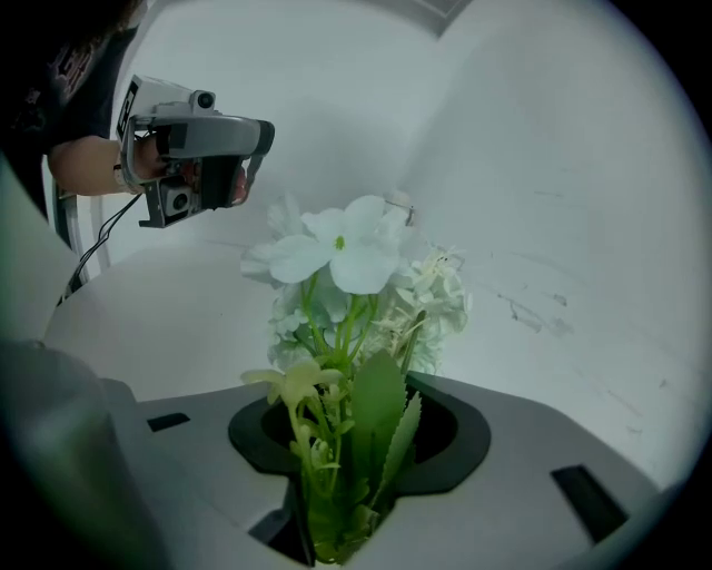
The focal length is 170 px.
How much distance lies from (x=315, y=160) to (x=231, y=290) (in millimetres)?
325

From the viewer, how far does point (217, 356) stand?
0.681 feet

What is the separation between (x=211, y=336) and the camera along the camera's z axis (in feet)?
0.717

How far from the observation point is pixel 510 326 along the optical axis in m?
0.134

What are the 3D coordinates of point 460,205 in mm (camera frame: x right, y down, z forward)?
(151, -114, 212)

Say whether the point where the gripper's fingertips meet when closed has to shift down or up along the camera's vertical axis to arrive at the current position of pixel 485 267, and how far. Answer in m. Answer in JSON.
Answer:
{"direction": "up", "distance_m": 0.071}

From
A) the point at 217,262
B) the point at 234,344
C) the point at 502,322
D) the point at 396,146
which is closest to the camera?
the point at 502,322

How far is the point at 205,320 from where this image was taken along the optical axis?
227 millimetres

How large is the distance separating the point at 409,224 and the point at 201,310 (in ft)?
1.382

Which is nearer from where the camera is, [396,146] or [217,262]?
[217,262]

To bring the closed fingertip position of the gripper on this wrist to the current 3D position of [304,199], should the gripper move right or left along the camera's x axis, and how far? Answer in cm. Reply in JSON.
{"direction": "left", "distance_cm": 11.8}

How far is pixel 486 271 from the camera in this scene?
16.9cm

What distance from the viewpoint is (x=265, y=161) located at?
1.001ft

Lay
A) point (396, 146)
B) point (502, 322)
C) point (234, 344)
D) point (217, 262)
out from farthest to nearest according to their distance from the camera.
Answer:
point (396, 146) → point (217, 262) → point (234, 344) → point (502, 322)

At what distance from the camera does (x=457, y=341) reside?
0.191m

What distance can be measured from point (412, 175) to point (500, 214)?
24.3cm

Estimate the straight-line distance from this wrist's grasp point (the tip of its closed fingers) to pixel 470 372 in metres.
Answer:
0.161

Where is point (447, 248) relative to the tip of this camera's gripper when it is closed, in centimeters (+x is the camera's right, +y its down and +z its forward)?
(14.2, -10.4, 12.4)

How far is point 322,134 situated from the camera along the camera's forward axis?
0.301m

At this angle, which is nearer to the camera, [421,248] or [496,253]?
[496,253]

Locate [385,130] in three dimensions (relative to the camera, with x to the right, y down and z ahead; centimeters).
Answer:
(6.7, -36.1, 31.6)

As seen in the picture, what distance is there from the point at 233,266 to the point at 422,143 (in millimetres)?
481

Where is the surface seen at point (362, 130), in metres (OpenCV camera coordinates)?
(0.012, -0.350, 0.309)

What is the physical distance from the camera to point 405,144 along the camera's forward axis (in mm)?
335

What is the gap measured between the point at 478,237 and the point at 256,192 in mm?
448

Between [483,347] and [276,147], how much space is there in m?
0.516

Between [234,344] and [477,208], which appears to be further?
[234,344]
